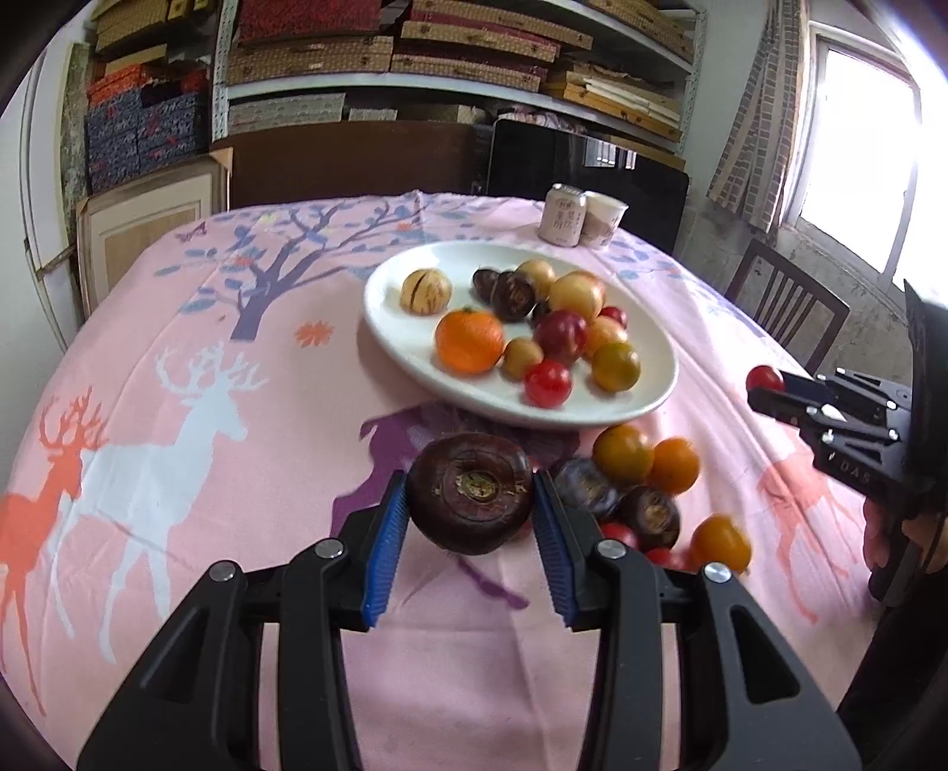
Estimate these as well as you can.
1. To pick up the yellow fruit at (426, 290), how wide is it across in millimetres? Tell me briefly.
41 millimeters wide.
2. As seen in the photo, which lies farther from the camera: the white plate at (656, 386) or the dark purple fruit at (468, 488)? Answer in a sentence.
The white plate is more distant.
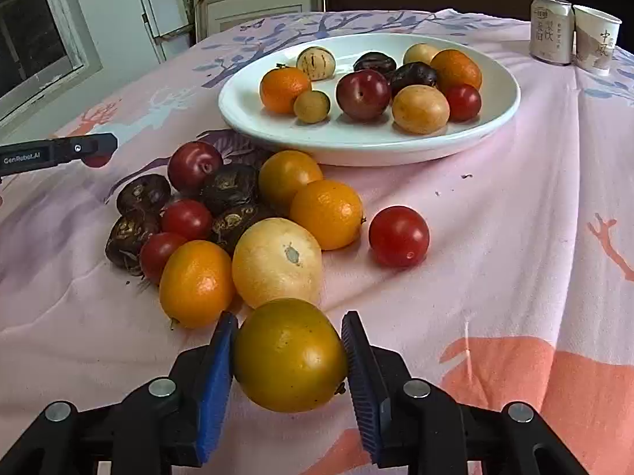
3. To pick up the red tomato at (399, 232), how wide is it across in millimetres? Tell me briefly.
29 millimeters wide.
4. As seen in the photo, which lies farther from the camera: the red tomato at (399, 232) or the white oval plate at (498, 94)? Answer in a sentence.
The white oval plate is more distant.
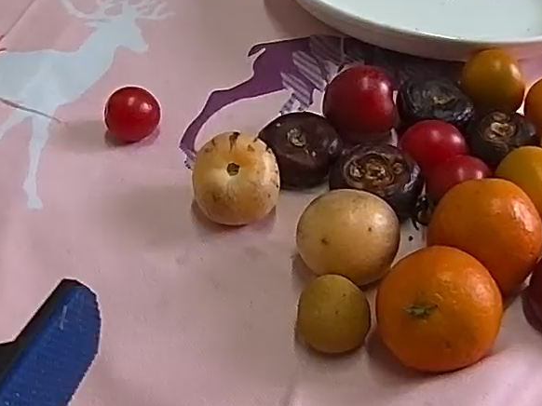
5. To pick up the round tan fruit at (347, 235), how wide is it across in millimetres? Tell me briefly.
40 millimeters wide.
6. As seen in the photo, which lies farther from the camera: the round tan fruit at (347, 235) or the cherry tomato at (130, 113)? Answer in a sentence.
The cherry tomato is more distant.
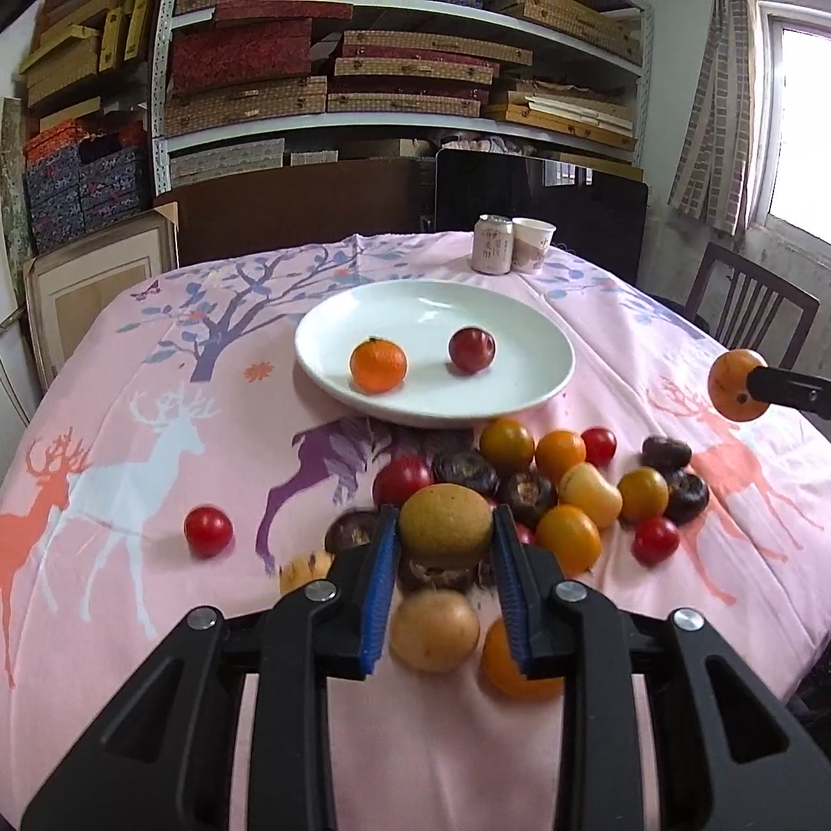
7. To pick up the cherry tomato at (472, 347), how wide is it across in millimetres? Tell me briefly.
40 millimeters wide.
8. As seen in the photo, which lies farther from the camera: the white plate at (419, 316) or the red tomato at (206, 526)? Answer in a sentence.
The white plate is more distant.
